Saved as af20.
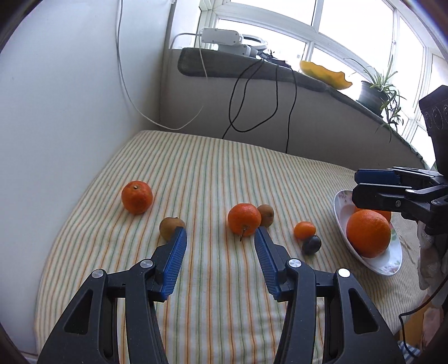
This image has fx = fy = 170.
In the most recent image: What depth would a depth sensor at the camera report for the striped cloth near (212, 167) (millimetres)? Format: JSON {"answer_mm": 274}
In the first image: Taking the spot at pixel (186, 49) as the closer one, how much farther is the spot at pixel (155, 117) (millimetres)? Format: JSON {"answer_mm": 89}
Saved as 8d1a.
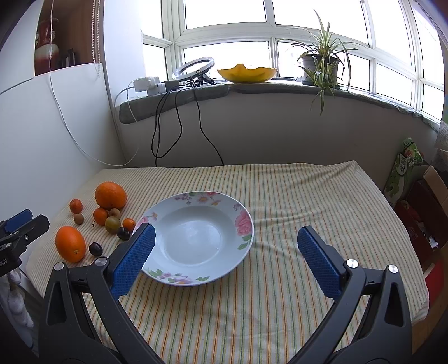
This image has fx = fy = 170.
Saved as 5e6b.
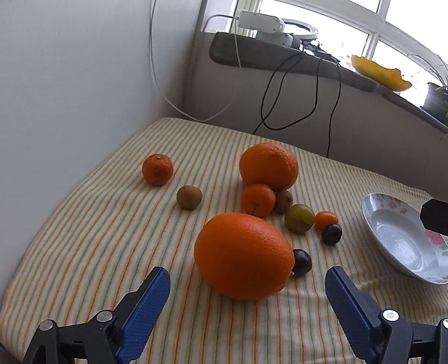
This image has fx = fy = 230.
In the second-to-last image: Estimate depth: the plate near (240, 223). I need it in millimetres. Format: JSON {"answer_mm": 241}
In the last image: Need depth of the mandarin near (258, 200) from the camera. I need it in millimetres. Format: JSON {"answer_mm": 241}
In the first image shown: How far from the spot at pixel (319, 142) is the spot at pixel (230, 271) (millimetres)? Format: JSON {"answer_mm": 510}
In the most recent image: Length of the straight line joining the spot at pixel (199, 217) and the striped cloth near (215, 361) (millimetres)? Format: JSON {"answer_mm": 143}
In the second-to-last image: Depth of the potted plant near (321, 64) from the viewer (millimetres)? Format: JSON {"answer_mm": 309}
